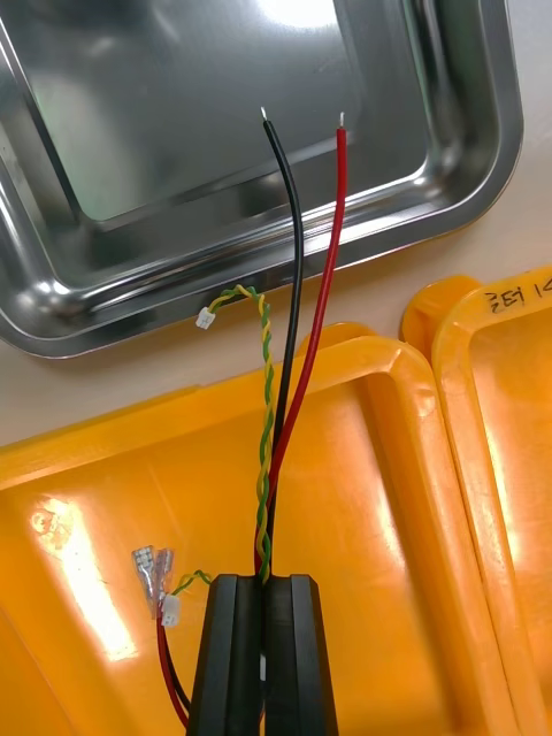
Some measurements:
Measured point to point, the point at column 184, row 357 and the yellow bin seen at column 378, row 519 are 6.0 in apart.
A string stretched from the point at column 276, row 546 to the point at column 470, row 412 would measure 6.1 in.
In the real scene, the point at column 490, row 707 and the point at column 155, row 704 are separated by 8.7 in, point to point.
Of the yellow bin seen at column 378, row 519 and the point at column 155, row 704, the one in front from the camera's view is the yellow bin seen at column 378, row 519.
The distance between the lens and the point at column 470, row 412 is 7.3 in.
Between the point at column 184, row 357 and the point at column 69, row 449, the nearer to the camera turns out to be the point at column 69, row 449.
